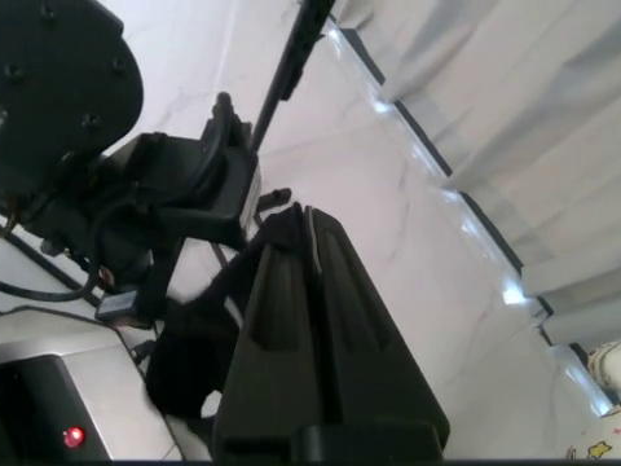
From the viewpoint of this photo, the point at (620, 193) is 113 centimeters away.
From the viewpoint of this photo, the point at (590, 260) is 120 centimeters away.
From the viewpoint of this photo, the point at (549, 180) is 126 centimeters away.
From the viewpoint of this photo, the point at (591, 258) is 120 centimeters away.
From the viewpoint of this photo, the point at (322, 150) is 132 centimeters away.
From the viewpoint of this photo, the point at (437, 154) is 147 centimeters away.
